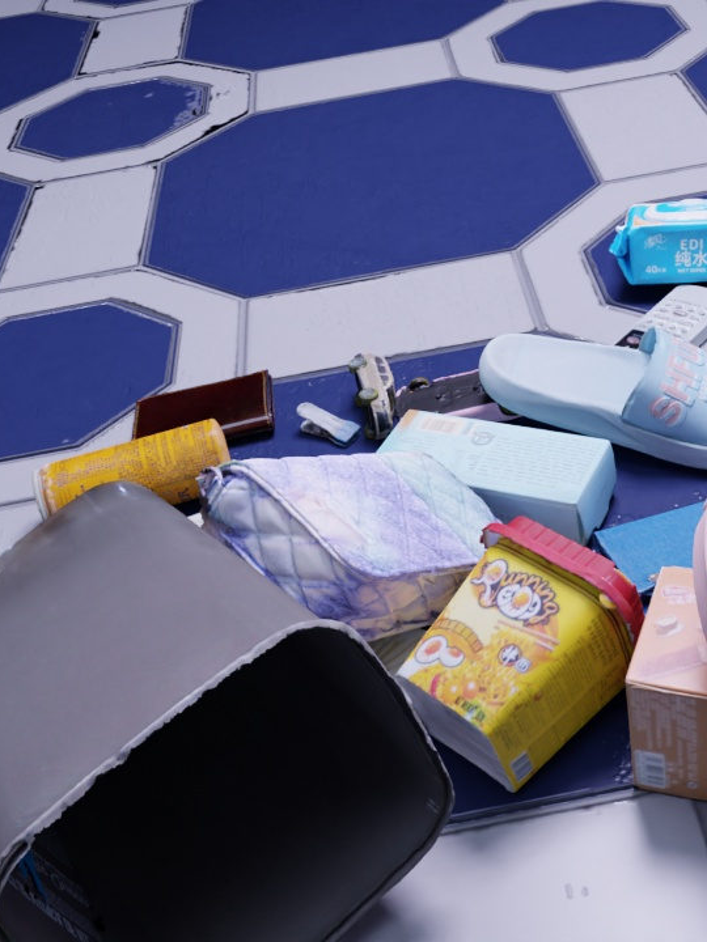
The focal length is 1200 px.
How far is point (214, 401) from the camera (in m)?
1.03
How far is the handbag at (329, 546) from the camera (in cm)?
77.0
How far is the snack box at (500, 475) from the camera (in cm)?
89.2
